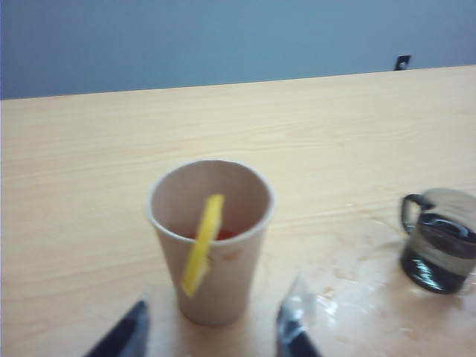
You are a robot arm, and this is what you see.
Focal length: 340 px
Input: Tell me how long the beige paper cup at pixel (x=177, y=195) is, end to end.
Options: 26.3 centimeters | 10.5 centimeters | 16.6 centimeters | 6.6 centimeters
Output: 10.5 centimeters
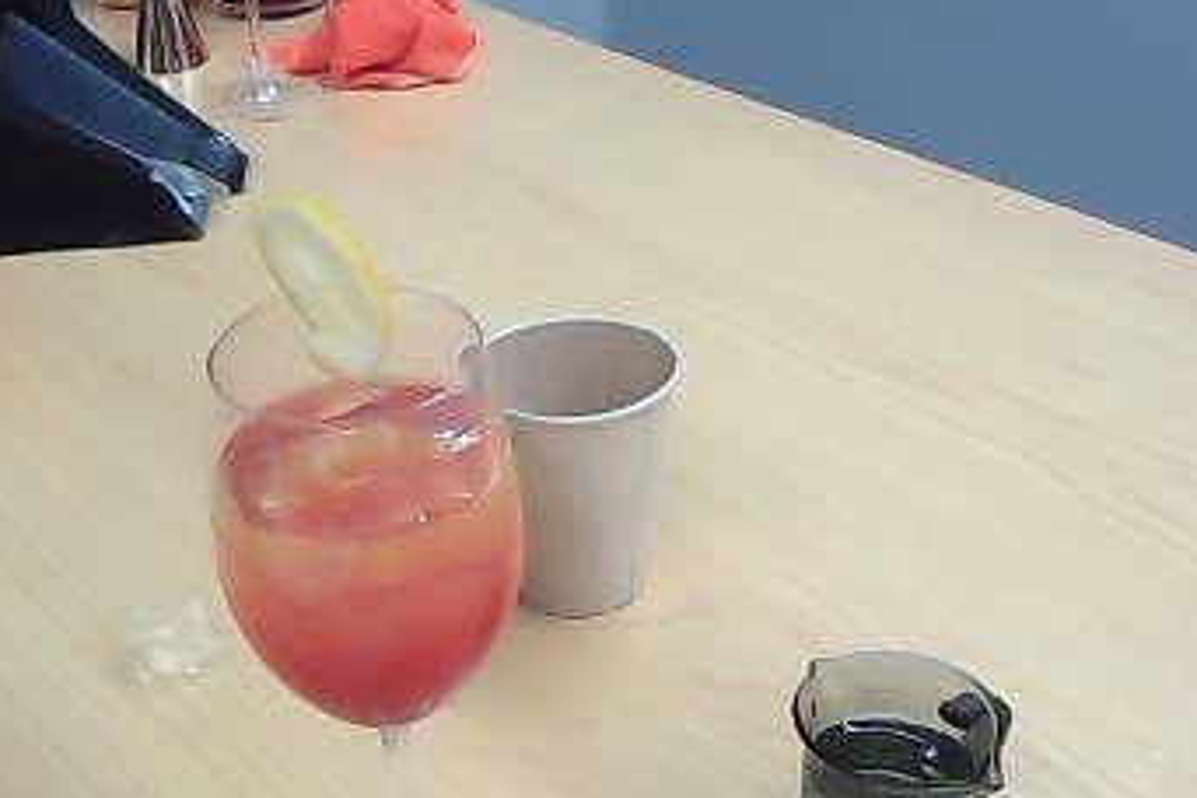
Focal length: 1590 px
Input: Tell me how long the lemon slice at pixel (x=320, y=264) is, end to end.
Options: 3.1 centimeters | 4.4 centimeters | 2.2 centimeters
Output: 4.4 centimeters
